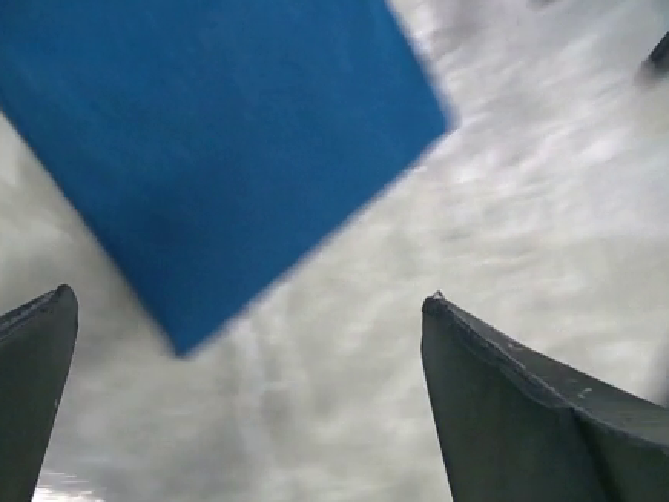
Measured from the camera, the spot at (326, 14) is 13 inches away.
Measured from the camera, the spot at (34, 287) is 9 inches away.
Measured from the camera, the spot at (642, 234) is 19 inches away.
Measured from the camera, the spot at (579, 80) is 18 inches away.
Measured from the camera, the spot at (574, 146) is 18 inches away.
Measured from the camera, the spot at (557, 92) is 18 inches away.
